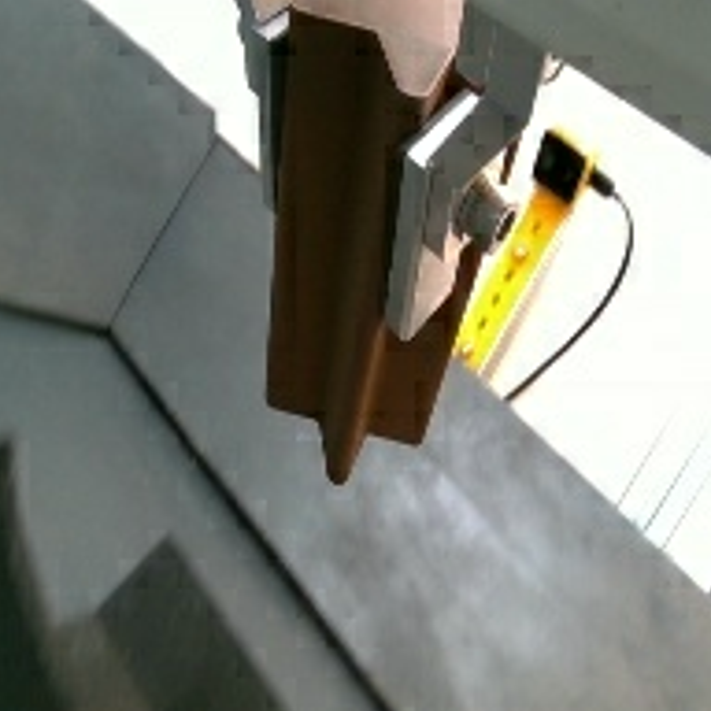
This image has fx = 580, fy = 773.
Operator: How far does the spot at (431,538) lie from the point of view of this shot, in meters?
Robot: 0.394 meters
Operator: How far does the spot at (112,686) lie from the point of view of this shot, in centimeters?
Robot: 21.9 centimeters
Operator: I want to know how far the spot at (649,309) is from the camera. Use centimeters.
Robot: 52.6 centimeters
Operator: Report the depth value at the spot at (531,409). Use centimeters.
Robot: 55.0 centimeters
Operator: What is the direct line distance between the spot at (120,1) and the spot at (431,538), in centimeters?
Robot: 78.8 centimeters
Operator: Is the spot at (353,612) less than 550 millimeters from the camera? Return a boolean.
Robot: true
